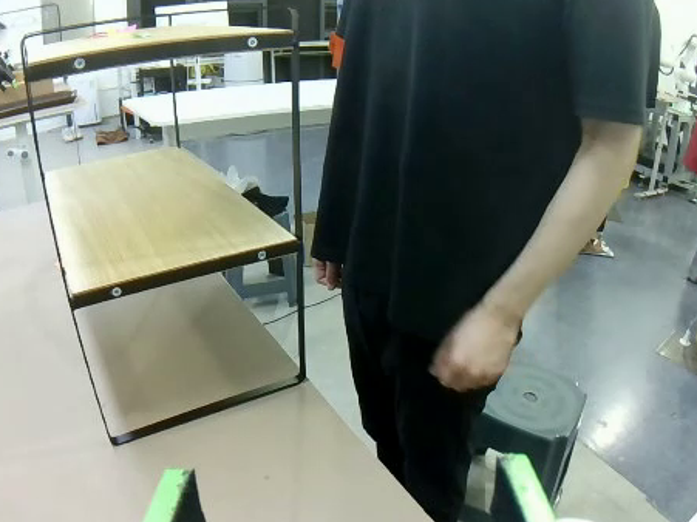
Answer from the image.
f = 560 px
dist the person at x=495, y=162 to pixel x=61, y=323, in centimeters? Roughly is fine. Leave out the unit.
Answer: 56
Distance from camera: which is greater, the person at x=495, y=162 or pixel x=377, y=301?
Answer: pixel x=377, y=301
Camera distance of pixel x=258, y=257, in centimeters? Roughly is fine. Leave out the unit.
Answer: 48
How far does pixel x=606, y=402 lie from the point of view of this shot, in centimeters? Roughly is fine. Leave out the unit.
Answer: 176
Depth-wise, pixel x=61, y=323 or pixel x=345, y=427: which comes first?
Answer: pixel x=345, y=427
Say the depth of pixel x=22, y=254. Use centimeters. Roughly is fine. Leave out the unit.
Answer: 83
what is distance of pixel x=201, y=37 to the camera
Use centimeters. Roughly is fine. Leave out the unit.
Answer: 37
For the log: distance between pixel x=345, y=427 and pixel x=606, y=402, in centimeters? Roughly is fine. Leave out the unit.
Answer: 158
